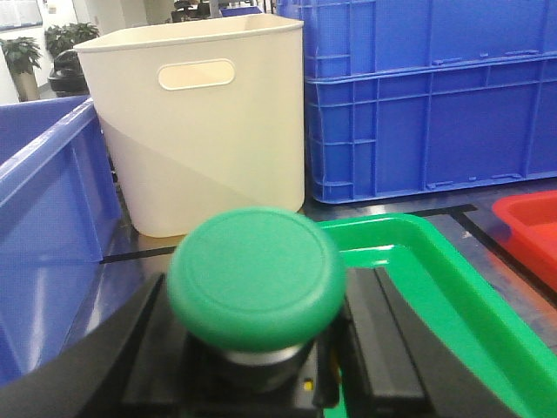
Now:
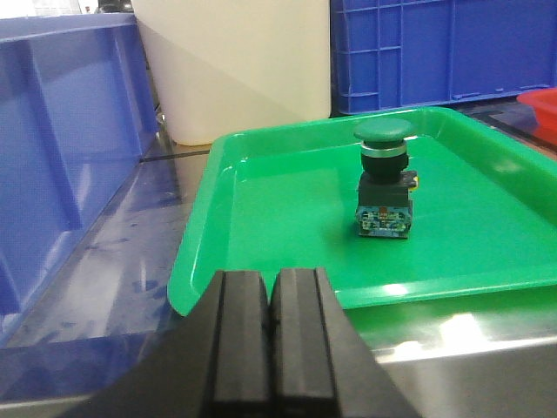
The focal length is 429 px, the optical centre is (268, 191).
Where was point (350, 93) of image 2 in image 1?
[324, 182]
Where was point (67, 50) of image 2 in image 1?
[14, 197]
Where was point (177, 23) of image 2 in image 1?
[142, 122]
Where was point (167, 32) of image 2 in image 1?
[130, 131]
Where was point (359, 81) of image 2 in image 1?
[333, 171]
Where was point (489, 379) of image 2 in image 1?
out of view
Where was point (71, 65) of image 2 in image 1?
[19, 212]
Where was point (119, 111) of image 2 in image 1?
[77, 222]
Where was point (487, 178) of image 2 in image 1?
[467, 329]
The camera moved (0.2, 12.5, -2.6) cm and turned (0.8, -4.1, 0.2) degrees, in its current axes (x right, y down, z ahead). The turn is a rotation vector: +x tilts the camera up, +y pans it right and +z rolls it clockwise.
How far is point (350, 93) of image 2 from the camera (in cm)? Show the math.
Same point in image 1: (324, 182)
Lens distortion: small
With the camera's turn undone = (324, 182) rotated by (-0.8, 4.1, -0.2) degrees = (356, 188)
Parallax in y = 188 - 93 = 95 px
Pixels from centre = 188 - 191 = -3 px
Depth = (focal length · move down - pixels from centre · move ahead) / parallax = (429 · 12.5 - (-3) · (-2.6)) / 95 = (5362.5 - 7.8) / 95 = 5354.7 / 95 = 56.4 cm
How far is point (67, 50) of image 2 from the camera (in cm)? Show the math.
Same point in image 1: (14, 197)
Lens distortion: small
With the camera's turn undone = (14, 197) rotated by (-0.8, 4.1, -0.2) degrees = (54, 203)
Parallax in y = 203 - 50 = 153 px
Pixels from centre = 203 - 191 = 12 px
Depth = (focal length · move down - pixels from centre · move ahead) / parallax = (429 · 12.5 - 12 · (-2.6)) / 153 = (5362.5 - (-31.2)) / 153 = 5393.7 / 153 = 35.3 cm
